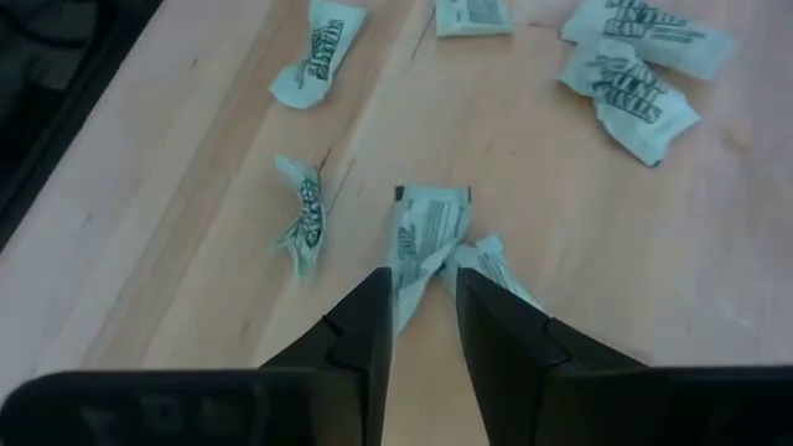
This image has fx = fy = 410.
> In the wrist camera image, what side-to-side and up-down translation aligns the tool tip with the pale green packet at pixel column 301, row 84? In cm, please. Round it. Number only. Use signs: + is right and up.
[-5, 5]
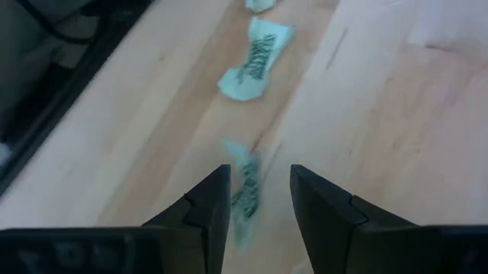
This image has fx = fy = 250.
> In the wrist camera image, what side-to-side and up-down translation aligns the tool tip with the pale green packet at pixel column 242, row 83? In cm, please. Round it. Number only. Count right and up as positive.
[-1, 3]
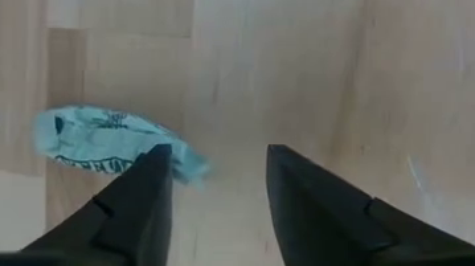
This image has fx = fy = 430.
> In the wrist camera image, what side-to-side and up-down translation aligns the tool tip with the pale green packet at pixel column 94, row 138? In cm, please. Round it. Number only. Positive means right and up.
[-4, 0]
